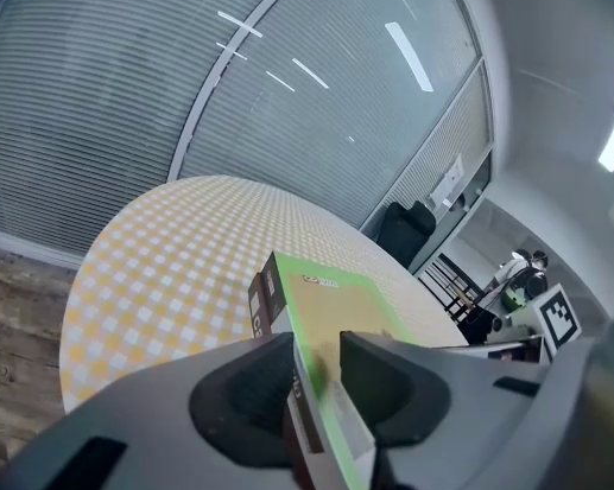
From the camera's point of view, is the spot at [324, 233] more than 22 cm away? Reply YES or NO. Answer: YES
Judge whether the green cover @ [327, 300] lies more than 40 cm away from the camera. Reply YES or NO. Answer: NO
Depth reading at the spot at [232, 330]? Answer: It's about 14.8 cm away.
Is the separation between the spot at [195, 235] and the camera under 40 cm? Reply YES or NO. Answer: YES
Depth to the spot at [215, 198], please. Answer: Depth: 32.7 cm.
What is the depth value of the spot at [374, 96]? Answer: 66.0 cm, roughly.
